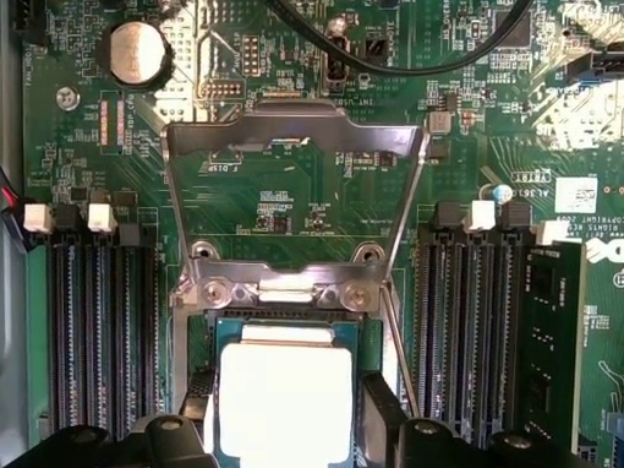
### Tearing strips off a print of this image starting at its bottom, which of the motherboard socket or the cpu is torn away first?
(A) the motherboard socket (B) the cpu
(B) the cpu

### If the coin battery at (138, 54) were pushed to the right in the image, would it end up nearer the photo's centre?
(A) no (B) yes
(B) yes

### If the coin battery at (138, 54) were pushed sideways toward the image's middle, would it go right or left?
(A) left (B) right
(B) right

